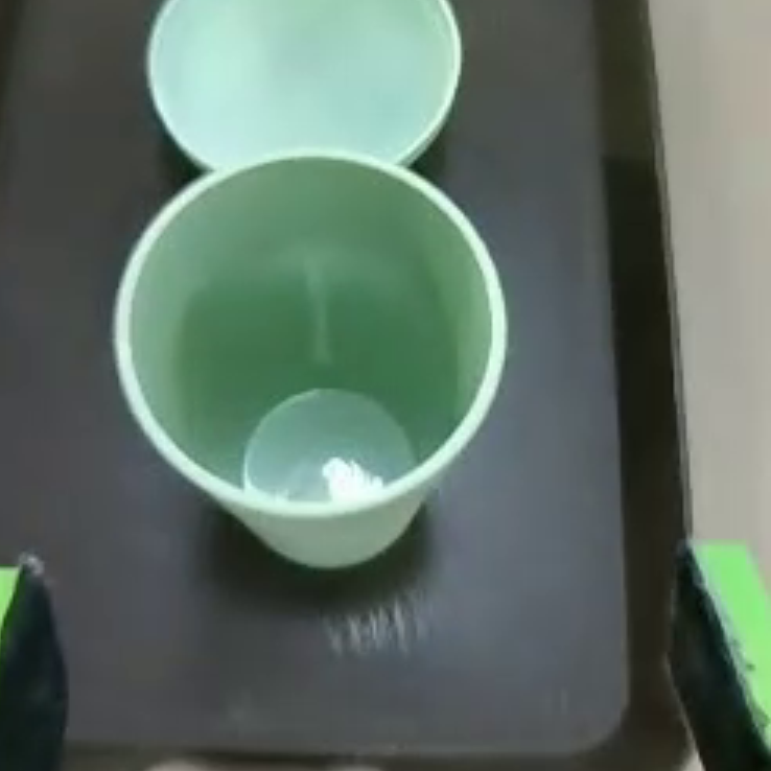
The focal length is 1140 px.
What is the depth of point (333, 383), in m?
0.40
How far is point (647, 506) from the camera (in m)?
0.40
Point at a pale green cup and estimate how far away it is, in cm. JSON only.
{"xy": [305, 302], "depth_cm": 33.8}
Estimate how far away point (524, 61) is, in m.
0.48
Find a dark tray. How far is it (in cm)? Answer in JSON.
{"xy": [493, 653], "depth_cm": 38.0}
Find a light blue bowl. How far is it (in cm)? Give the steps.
Pixel: (299, 36)
Endpoints: (148, 50), (458, 44)
Size in pixels = √((458 − 148)² + (50 − 44)²) = 310 px
Physical size ≈ 11.5 cm
Distance = focal length × physical size ÷ size in pixels = 1140 × 11.5 ÷ 310 = 42.3 cm
